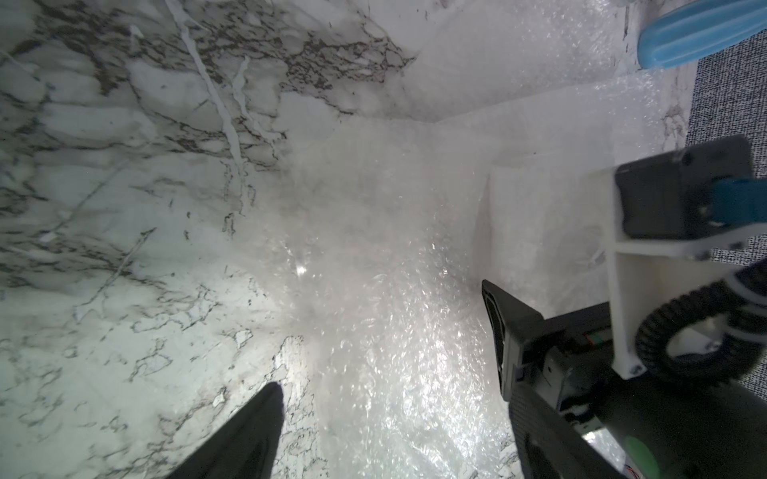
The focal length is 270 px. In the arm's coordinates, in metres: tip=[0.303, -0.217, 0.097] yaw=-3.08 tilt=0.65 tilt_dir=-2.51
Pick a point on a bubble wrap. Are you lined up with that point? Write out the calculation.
Bubble wrap: pixel (394, 290)
Where the gripper would land if lowered straight down: (319, 314)
Error right in the image ~ 0.054 m
Error up in the image ~ 0.005 m
Image right, in the arm's axes = (cos(yaw), sin(yaw)) = (cos(-3.08), sin(-3.08)) = (-0.998, -0.062)
Image up, in the arm's axes = (-sin(yaw), cos(yaw)) = (0.062, -0.998)
Move = error right * image right + error up * image up = 0.054 * (-0.998, -0.062) + 0.005 * (0.062, -0.998) = (-0.054, -0.008) m
Target = tip + move = (0.303, -0.217) + (-0.054, -0.008) = (0.249, -0.225) m
Distance to move = sqrt((-0.054)**2 + (-0.008)**2) = 0.055 m
Lined up (within 0.02 m)? 0.055 >= 0.02, so no
